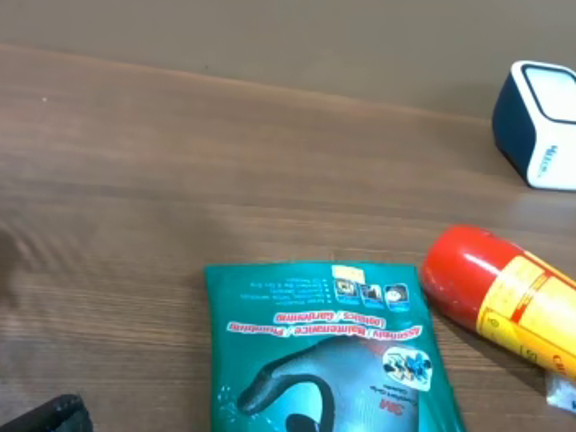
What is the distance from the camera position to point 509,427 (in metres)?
0.279

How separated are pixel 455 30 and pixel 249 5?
222 mm

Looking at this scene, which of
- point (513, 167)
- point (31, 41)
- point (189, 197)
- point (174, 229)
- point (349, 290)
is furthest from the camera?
point (31, 41)

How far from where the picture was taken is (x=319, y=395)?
263mm

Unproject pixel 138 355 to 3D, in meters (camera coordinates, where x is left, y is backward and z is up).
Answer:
(0.079, -0.293, -0.075)

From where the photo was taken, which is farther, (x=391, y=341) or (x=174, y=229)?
(x=174, y=229)

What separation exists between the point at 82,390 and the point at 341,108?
1.341 ft

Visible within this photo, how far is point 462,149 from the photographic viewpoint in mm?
552

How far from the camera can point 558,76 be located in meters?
0.533

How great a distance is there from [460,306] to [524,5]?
0.396m

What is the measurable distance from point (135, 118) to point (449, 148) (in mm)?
312

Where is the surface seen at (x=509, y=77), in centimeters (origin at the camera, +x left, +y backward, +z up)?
(-23.0, -53.2, 14.4)

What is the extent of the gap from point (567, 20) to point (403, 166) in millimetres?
266

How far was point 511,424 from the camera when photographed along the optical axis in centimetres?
28.1

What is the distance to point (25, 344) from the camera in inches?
11.50

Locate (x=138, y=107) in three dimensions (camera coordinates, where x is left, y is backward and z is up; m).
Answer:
(0.138, -0.523, 0.102)

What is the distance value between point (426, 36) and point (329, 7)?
110mm

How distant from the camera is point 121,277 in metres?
0.341

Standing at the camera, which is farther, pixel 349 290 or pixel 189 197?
pixel 189 197

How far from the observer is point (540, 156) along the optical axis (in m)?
0.487

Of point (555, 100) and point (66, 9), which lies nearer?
point (555, 100)

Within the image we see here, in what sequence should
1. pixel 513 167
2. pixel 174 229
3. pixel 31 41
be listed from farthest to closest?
pixel 31 41
pixel 513 167
pixel 174 229

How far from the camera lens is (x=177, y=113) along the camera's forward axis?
0.523 m
